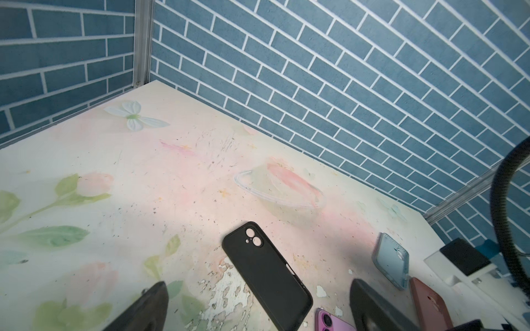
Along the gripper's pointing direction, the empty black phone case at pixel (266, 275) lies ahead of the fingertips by 0.131 metres.
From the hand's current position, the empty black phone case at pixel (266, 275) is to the right.
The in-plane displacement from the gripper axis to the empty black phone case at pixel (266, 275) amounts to 0.016 metres to the right and 0.159 metres down.
